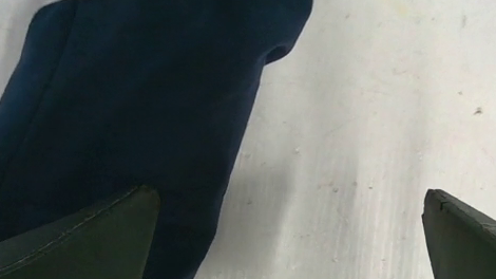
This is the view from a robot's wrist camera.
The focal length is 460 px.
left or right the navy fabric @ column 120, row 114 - Left
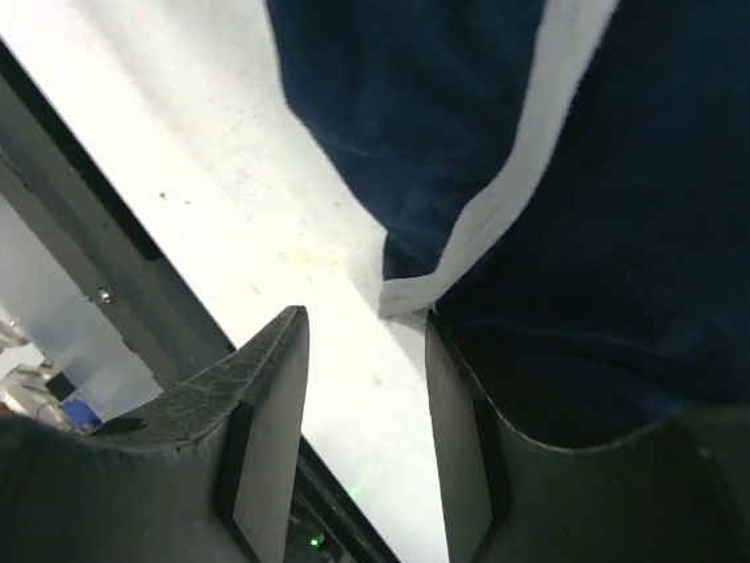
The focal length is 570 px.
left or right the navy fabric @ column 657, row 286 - Right
